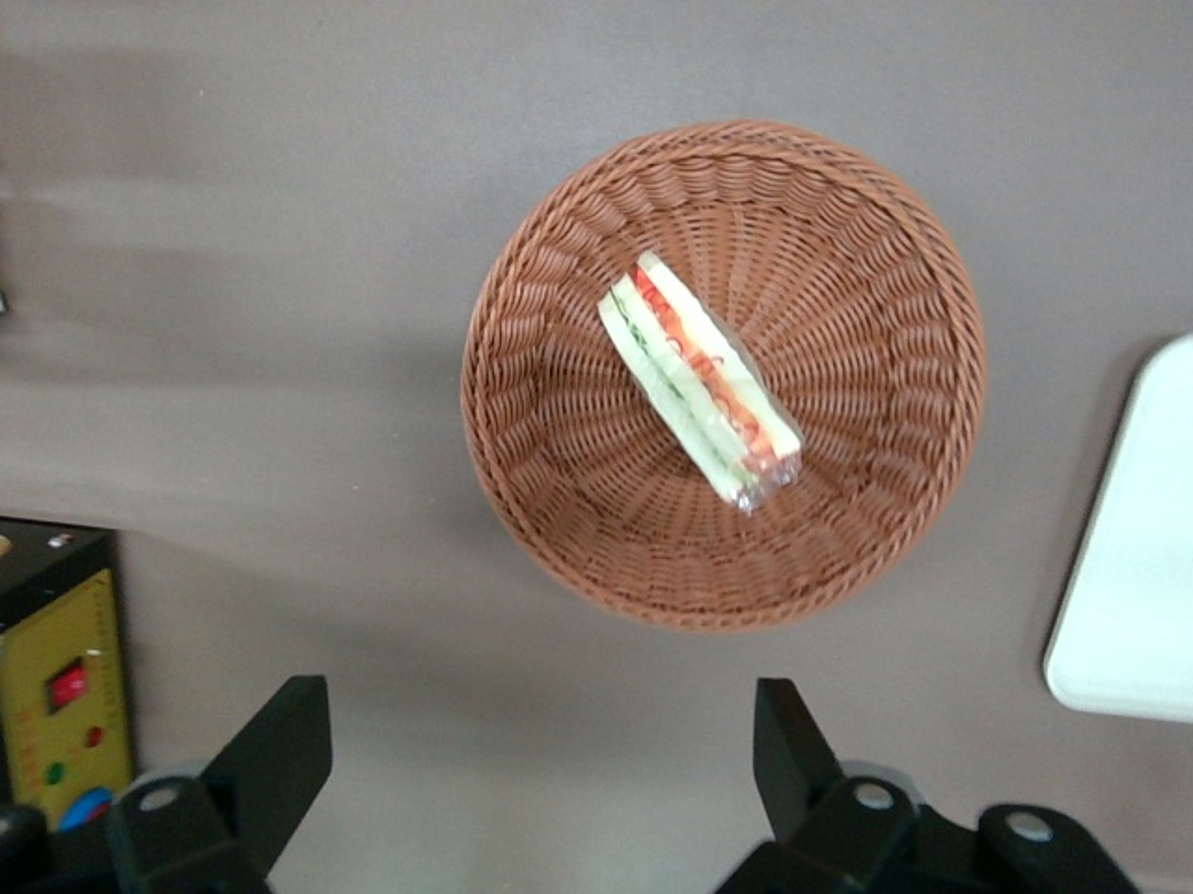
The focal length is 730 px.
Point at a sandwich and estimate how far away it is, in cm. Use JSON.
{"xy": [699, 380], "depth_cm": 36.5}
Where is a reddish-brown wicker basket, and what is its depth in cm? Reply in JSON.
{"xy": [541, 447], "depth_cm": 46.3}
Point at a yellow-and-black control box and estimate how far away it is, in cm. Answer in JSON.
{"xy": [66, 699], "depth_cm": 46.8}
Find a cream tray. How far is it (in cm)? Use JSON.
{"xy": [1138, 559], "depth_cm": 48.5}
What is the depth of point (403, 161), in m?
0.430
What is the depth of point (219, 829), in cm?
9.8
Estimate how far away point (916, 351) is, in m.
0.422
